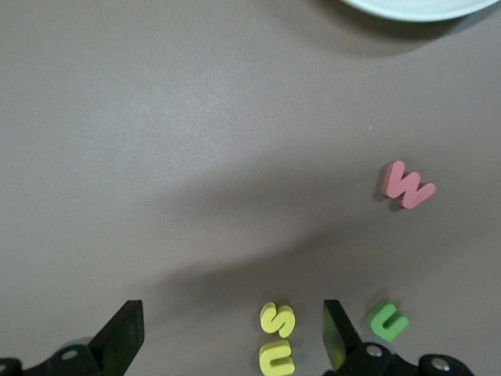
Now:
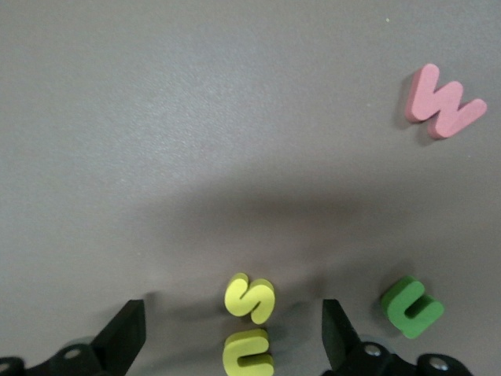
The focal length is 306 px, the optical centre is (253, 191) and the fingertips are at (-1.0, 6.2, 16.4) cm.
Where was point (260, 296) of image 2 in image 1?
[285, 318]
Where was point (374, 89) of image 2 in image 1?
[361, 176]
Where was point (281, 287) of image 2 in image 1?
[298, 310]
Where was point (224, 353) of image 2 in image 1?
[260, 358]
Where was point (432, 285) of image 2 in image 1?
[400, 306]
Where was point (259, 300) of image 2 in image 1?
[284, 321]
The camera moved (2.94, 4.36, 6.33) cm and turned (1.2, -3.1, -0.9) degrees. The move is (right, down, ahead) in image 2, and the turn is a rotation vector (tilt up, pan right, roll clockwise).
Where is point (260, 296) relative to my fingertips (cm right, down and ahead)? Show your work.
Match in image 1: (285, 318)
Lens distortion: small
With the camera's turn undone = (285, 318) rotated by (-1.2, 3.1, 0.9) degrees = (300, 327)
Shift in x = 300 - 260 = 40 px
Pixels from centre = 300 - 253 = 47 px
Depth = (focal length * move right - pixels from centre * move ahead) / shift = (306 * 2.94 - 47 * 6.33) / 40 = (899.64 - 297.51) / 40 = 602.13 / 40 = 15.1 cm
Right of the camera = (x - centre x) * depth / focal length = (260 - 253) * 15.1 / 306 = 0.3 cm
Down from the camera = (y - centre y) * depth / focal length = (296 - 191) * 15.1 / 306 = 5.2 cm
Offset = (right, down, depth) - fingertips = (0.3, 5.2, 15.1) - (-1.0, 6.2, 16.4) = (1.3, -1.0, -1.3) cm
Would closing now pinch that exact spot? maybe
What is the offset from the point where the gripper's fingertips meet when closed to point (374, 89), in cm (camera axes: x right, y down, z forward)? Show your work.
Match in image 1: (361, 176)
Lens distortion: small
With the camera's turn undone = (361, 176) rotated by (-1.2, 3.1, 0.9) degrees = (380, 184)
Shift in y = 184 - 89 = 95 px
Pixels from centre = 184 - 191 = -7 px
Depth = (focal length * move down - pixels from centre * move ahead) / shift = (306 * 4.36 - (-7) * 6.33) / 95 = (1334.16 - (-44.31)) / 95 = 1378.47 / 95 = 14.5 cm
Right of the camera = (x - centre x) * depth / focal length = (374 - 253) * 14.5 / 306 = 5.7 cm
Down from the camera = (y - centre y) * depth / focal length = (89 - 191) * 14.5 / 306 = -4.8 cm
Offset = (right, down, depth) - fingertips = (5.7, -4.8, 14.5) - (-1.0, 6.2, 16.4) = (6.7, -11.0, -1.9) cm
Would closing now pinch that exact spot? no
